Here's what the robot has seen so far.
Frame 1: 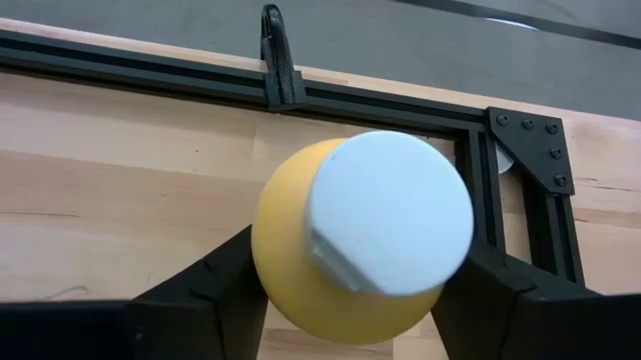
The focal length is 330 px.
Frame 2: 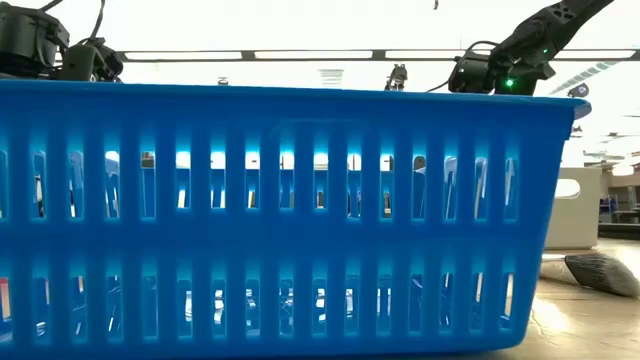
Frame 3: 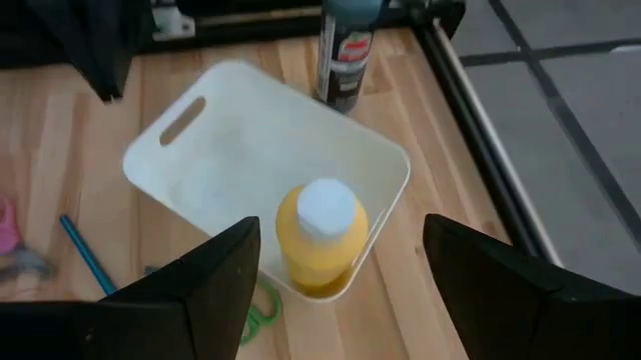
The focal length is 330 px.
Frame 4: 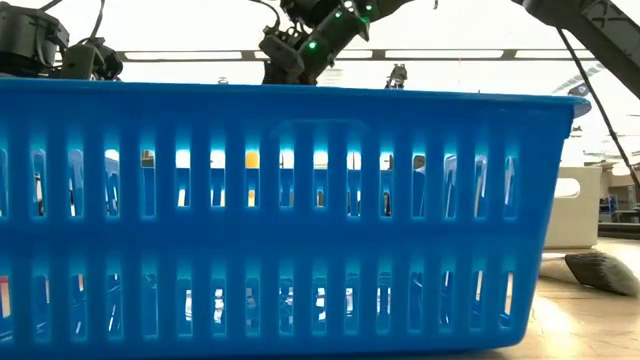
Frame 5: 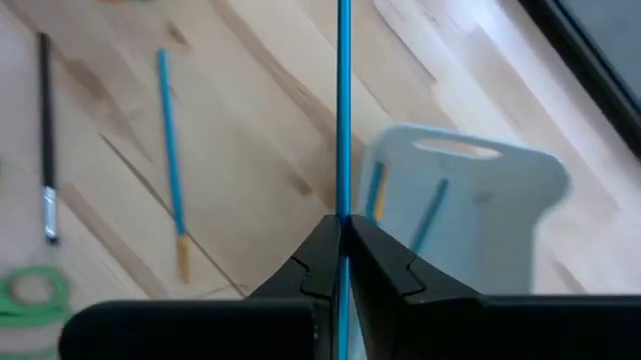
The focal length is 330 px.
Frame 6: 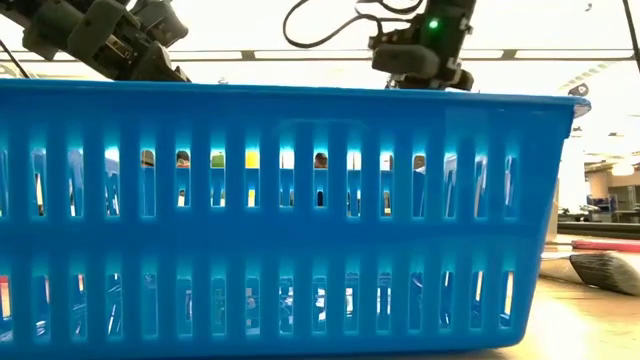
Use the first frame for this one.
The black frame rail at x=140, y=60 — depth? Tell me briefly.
That's 21.2 cm.
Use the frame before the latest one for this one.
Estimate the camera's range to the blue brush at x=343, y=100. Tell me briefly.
The depth is 11.3 cm.
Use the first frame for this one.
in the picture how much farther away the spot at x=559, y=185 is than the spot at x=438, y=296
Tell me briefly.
About 14.5 cm.
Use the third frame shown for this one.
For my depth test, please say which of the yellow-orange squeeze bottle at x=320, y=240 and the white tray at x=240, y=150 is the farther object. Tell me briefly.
My answer is the white tray.
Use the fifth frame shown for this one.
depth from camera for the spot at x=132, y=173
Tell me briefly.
Around 22.1 cm.
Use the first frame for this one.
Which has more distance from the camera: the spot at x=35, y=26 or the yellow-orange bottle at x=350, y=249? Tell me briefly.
That would be the spot at x=35, y=26.
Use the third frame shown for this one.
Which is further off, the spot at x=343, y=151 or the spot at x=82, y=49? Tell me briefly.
The spot at x=343, y=151 is the more distant one.
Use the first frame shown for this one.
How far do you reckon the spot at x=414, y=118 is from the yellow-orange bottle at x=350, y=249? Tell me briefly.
~19.8 cm
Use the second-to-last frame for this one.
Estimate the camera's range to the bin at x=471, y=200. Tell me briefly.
Somewhere near 27.4 cm.
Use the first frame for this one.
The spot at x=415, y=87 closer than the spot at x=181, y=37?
Yes
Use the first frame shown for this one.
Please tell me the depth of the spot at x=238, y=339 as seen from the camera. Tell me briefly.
About 7.1 cm.
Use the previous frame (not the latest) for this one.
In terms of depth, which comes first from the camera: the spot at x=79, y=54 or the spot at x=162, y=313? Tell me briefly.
The spot at x=162, y=313 is closer to the camera.
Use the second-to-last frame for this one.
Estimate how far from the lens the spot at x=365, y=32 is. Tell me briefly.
27.2 cm from the camera.
